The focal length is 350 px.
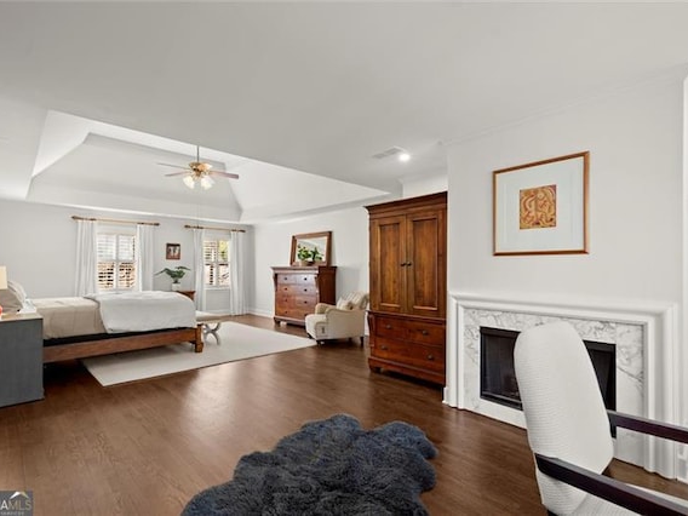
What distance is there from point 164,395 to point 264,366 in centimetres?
134

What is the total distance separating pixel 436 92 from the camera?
257 centimetres

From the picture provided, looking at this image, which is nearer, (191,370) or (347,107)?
(347,107)

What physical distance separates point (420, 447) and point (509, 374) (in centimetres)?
116

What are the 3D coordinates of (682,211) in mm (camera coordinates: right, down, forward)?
(2129, -293, 2213)

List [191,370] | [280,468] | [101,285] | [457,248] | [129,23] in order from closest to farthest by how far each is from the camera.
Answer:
1. [129,23]
2. [280,468]
3. [457,248]
4. [191,370]
5. [101,285]

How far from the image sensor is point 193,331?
5.51 meters

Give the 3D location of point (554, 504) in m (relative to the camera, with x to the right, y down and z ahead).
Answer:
(0.71, 0.83, 1.19)

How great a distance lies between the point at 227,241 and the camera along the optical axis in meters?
9.93

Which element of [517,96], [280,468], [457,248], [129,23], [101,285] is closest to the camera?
[129,23]

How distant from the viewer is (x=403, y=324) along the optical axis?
13.6ft

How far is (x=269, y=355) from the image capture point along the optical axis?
17.5 ft

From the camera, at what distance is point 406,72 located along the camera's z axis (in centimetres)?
229

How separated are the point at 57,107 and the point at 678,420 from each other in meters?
4.86

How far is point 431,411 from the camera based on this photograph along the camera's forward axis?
3.26m

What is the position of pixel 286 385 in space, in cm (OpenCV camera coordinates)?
(-64, 143, 395)

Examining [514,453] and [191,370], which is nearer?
[514,453]

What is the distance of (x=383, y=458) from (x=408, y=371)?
1.85 m

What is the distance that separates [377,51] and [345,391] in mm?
3120

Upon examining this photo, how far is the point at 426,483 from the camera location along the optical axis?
2.12 m

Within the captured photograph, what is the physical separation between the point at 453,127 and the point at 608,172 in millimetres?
1269

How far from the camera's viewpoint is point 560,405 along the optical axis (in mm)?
1242
